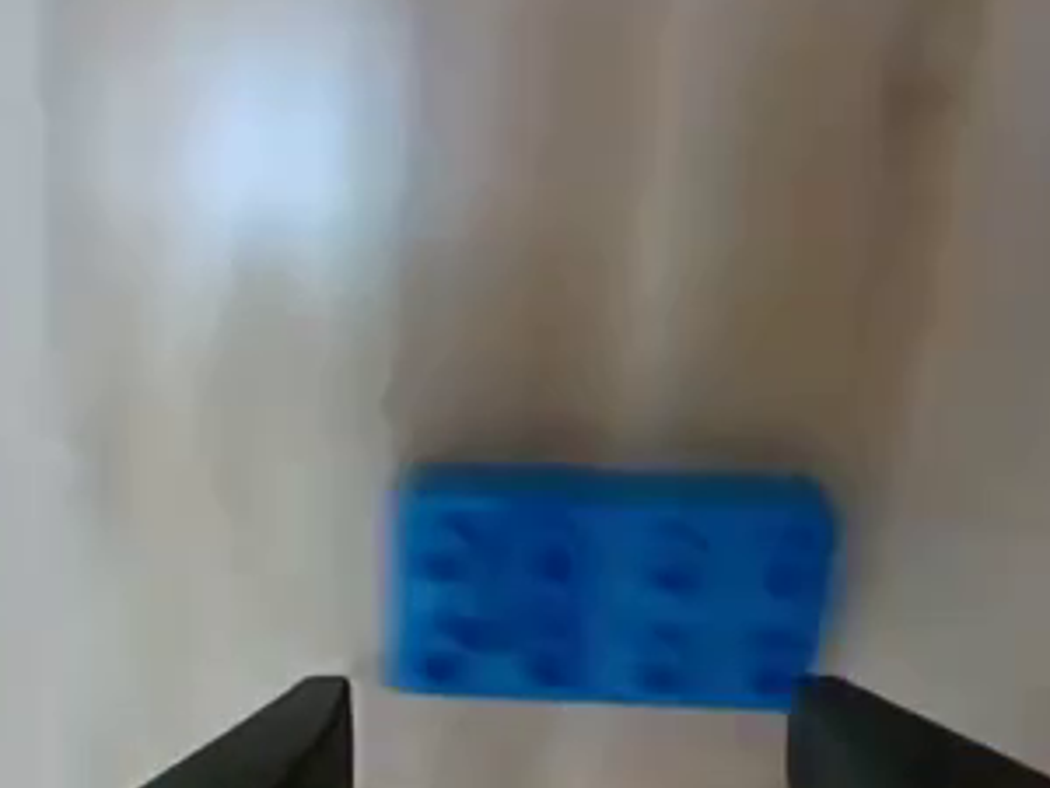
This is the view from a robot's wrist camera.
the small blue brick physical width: 0.035 m
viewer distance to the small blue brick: 0.165 m
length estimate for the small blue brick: 0.065 m
